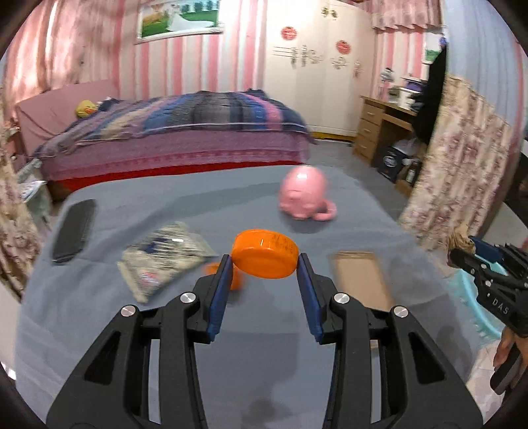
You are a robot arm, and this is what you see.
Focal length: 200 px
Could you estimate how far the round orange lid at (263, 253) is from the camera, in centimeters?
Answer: 10.5
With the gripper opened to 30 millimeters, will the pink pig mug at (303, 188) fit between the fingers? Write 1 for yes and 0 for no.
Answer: 0
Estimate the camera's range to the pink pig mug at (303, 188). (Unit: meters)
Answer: 0.321
